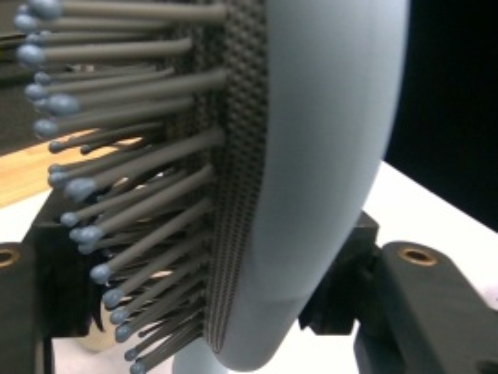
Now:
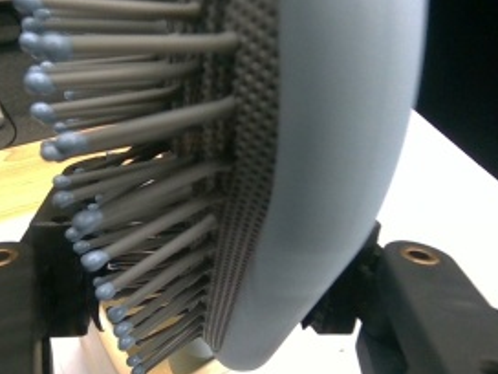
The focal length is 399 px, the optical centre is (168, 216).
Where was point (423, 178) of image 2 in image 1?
hidden
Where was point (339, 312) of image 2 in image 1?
on the gripper
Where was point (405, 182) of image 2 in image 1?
hidden
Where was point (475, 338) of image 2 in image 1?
on the gripper
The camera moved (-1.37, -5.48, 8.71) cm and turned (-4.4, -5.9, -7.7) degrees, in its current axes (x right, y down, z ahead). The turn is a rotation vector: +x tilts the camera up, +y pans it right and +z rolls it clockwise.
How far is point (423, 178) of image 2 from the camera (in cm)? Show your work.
In image 1: hidden, so can't triangulate
Estimated depth ~ 42.5 cm
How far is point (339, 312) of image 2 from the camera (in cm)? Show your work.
In image 1: it moves with the camera, so can't triangulate
Estimated depth ~ 9.2 cm
